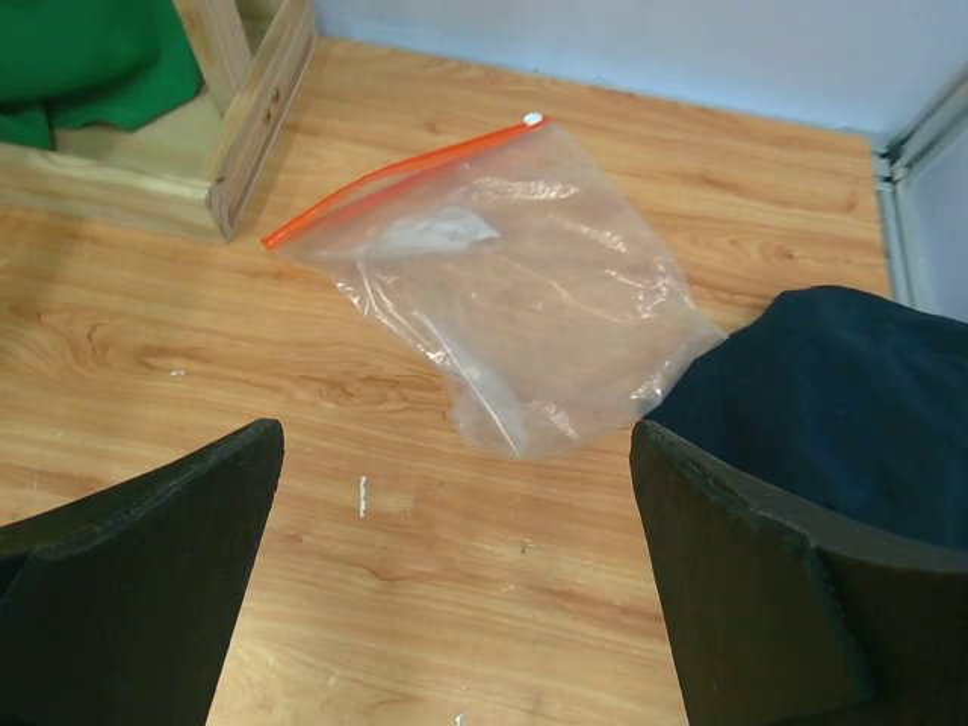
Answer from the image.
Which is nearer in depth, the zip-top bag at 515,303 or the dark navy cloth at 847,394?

The dark navy cloth

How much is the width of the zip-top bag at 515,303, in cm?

26.6 cm

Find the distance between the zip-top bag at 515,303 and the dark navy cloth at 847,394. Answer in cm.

22.8 cm

